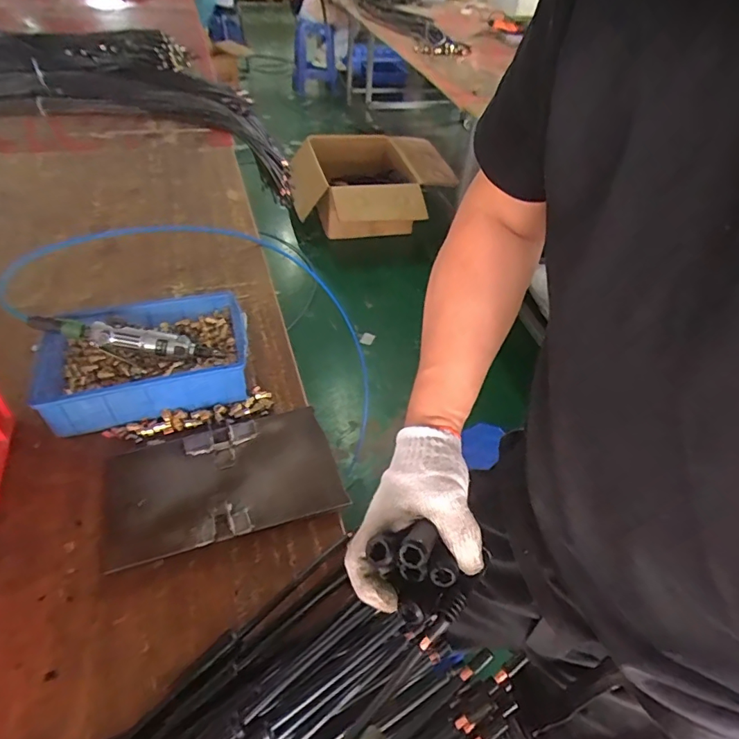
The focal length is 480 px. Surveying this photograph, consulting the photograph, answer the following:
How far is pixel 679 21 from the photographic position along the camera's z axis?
0.211 m

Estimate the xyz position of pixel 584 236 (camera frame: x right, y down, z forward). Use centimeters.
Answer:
(12.4, -7.7, 28.0)

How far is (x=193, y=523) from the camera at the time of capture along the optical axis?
616 mm

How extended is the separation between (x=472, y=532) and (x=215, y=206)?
1.270m

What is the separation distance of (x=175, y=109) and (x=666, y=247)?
1957mm

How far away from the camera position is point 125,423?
72.6 centimetres

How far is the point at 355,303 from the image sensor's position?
2212mm

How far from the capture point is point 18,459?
68.8 cm

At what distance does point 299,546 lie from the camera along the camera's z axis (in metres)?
0.611

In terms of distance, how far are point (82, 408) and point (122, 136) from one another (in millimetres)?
1356

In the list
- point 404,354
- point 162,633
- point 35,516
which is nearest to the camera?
point 162,633

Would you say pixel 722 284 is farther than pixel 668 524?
No

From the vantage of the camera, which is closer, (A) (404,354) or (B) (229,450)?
(B) (229,450)

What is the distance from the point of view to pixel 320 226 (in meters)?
2.576

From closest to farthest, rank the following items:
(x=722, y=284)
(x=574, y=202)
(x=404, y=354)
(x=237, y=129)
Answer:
(x=722, y=284), (x=574, y=202), (x=237, y=129), (x=404, y=354)

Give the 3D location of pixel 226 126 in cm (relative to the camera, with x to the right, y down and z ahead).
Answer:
(-48.2, -81.9, 163.1)

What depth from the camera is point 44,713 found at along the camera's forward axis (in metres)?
0.481

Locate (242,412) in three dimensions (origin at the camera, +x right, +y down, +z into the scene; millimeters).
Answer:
(-198, 67, 757)

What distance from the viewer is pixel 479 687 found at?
0.358 m

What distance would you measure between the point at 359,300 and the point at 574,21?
1.988m

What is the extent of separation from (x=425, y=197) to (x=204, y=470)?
2393 mm

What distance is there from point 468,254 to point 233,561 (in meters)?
0.452
